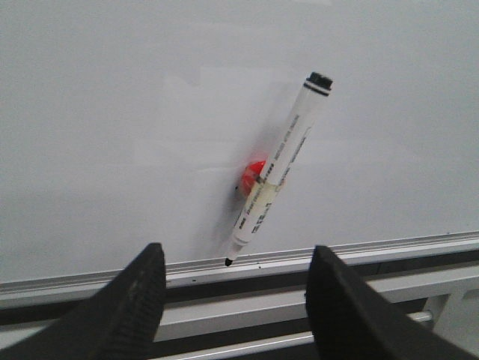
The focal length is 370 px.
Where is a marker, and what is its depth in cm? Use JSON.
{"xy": [315, 90], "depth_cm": 19.7}
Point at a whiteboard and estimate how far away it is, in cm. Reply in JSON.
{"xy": [140, 106], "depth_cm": 20.4}
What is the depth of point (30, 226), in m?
0.220
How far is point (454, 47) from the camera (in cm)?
24.1
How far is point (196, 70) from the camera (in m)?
0.203
